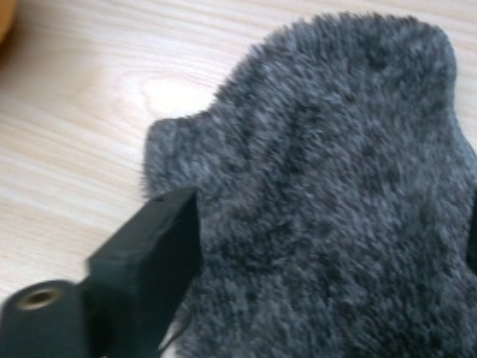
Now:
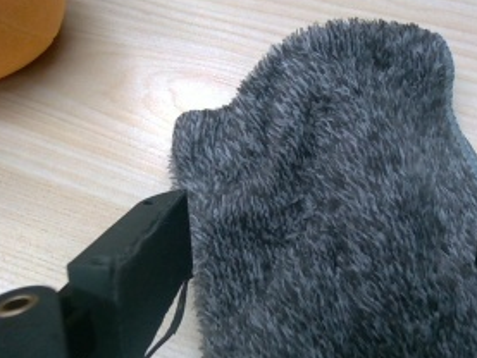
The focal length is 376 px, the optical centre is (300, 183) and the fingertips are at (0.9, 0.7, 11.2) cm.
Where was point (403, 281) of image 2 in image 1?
[403, 317]
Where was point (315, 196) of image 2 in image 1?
[304, 216]
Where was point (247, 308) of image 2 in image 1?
[230, 346]
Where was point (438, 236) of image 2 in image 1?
[439, 258]
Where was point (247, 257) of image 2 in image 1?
[229, 287]
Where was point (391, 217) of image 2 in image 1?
[389, 245]
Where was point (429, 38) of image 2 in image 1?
[429, 33]
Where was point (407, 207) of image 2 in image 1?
[406, 232]
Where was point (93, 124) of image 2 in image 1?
[57, 134]
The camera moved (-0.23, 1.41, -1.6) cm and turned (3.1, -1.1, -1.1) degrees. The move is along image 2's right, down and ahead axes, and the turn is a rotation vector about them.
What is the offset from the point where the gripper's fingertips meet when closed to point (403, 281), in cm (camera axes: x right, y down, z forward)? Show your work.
Match in image 1: (403, 317)
Lens distortion: small
Corrected for the turn = (403, 317) rotated by (-3.1, 1.1, 1.1) degrees = (410, 343)
Shift in y = 343 - 281 = 62 px
Pixels from centre = 343 - 183 = 160 px
Depth = (focal length * move down - pixels from centre * move ahead) / shift = (376 * 1.41 - 160 * (-1.6)) / 62 = (530.16 - (-256)) / 62 = 786.16 / 62 = 12.7 cm
Right of the camera = (x - centre x) * depth / focal length = (403 - 300) * 12.7 / 376 = 3.5 cm
Down from the camera = (y - centre y) * depth / focal length = (281 - 183) * 12.7 / 376 = 3.3 cm
Offset = (right, down, depth) - fingertips = (3.5, 3.3, 12.7) - (0.9, 0.7, 11.2) = (2.6, 2.6, 1.5) cm
Would closing now pinch that exact spot? no
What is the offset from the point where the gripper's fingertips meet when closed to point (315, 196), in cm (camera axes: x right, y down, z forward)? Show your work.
Match in image 1: (304, 216)
Lens distortion: small
Corrected for the turn = (304, 216) rotated by (-3.1, 1.1, 1.1) degrees = (310, 237)
Shift in y = 237 - 196 = 41 px
Pixels from centre = 237 - 183 = 54 px
Depth = (focal length * move down - pixels from centre * move ahead) / shift = (376 * 1.41 - 54 * (-1.6)) / 41 = (530.16 - (-86.4)) / 41 = 616.56 / 41 = 15.0 cm
Right of the camera = (x - centre x) * depth / focal length = (315 - 300) * 15.0 / 376 = 0.6 cm
Down from the camera = (y - centre y) * depth / focal length = (196 - 183) * 15.0 / 376 = 0.5 cm
Offset = (right, down, depth) - fingertips = (0.6, 0.5, 15.0) - (0.9, 0.7, 11.2) = (-0.3, -0.2, 3.8) cm
Would closing now pinch that exact spot? no
